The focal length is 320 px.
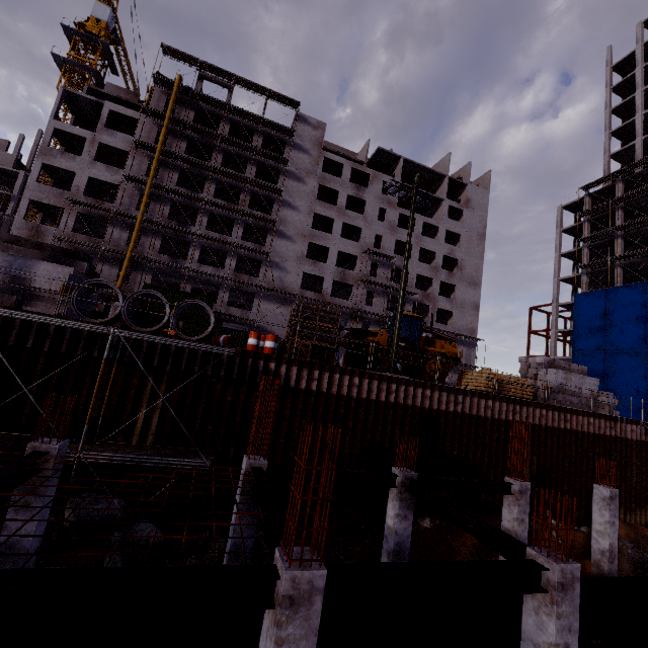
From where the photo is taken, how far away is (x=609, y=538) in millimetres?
13172

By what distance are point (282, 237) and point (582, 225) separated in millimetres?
44235

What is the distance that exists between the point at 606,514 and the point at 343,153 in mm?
49165

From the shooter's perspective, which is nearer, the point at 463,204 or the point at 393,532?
the point at 393,532

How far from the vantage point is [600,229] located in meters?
48.2

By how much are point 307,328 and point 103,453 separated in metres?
8.99

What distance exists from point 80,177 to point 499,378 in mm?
42147

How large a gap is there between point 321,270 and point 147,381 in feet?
100

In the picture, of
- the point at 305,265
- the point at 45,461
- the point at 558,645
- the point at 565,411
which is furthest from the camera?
the point at 305,265

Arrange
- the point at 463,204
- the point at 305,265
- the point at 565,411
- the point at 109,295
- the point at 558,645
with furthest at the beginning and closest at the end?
the point at 463,204 → the point at 305,265 → the point at 109,295 → the point at 565,411 → the point at 558,645

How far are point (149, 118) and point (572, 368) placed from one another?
4650cm

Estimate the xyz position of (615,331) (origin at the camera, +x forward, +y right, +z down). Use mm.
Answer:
(38750, 34814, 908)

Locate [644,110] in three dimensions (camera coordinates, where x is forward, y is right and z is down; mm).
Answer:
(50062, 49515, -32932)

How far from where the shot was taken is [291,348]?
15086mm

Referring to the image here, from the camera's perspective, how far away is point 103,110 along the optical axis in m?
34.5

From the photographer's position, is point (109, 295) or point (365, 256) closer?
point (109, 295)

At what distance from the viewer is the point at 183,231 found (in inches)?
1379

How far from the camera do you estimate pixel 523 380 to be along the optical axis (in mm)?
20109

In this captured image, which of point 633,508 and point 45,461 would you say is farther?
point 633,508

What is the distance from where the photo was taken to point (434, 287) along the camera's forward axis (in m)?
46.2

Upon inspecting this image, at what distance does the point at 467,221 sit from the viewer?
4947cm

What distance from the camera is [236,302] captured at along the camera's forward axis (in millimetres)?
48062

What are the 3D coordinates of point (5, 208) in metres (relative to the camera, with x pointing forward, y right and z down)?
(53.91, -52.98, -19.29)
